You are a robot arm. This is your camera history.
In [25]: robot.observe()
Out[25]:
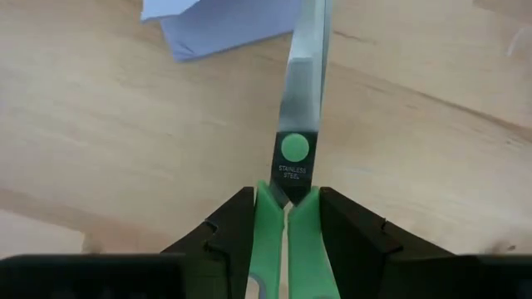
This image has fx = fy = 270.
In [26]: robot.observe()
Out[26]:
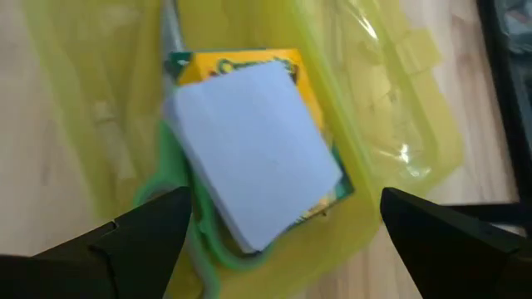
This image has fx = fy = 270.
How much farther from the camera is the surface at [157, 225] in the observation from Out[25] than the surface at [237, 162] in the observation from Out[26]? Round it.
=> 3 centimeters
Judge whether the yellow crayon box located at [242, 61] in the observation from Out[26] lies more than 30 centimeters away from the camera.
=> no
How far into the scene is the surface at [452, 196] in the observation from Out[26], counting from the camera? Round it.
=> 25 centimeters
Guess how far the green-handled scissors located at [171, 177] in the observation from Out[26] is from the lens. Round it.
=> 14 centimeters
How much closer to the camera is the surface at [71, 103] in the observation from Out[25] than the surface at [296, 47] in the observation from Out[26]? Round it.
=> 5 centimeters
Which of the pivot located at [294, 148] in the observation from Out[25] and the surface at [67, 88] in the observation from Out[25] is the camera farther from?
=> the surface at [67, 88] in the observation from Out[25]
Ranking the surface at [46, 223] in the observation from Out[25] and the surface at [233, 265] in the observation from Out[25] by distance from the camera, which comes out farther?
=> the surface at [46, 223] in the observation from Out[25]
